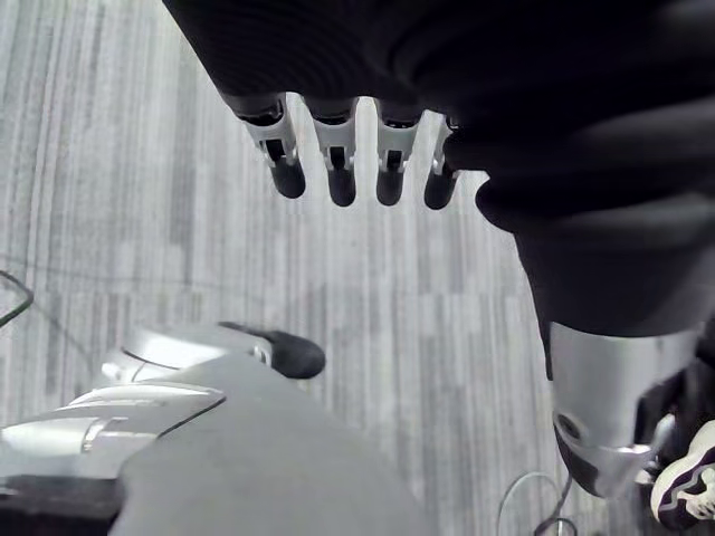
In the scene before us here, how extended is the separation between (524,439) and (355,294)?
476mm

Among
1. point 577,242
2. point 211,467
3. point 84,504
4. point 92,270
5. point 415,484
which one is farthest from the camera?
point 415,484

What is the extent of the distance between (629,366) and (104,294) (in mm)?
612

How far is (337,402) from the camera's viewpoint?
588mm

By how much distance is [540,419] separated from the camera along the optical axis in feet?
2.35

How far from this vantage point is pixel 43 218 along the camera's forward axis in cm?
47.7

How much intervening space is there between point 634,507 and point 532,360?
457 millimetres

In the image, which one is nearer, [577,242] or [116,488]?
[577,242]

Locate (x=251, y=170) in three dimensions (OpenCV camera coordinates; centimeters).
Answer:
(-19.7, -18.5, 57.3)

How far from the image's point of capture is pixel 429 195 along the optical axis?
0.591 feet

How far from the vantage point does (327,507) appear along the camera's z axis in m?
0.18

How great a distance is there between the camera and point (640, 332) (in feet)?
0.25

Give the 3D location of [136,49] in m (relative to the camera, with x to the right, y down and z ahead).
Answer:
(-0.370, -0.367, 0.533)

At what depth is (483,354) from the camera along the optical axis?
2.260ft

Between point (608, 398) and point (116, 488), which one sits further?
point (116, 488)

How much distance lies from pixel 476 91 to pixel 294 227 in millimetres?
555

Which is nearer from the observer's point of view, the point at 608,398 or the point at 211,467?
the point at 608,398

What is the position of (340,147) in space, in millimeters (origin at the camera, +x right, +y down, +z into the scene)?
(-12, -59, 151)

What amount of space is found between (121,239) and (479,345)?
0.66 metres

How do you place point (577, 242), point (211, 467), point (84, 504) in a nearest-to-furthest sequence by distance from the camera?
point (577, 242) → point (84, 504) → point (211, 467)

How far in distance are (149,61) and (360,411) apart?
683 mm

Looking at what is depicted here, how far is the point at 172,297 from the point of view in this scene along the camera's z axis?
20.49 inches

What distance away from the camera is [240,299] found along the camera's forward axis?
551 millimetres
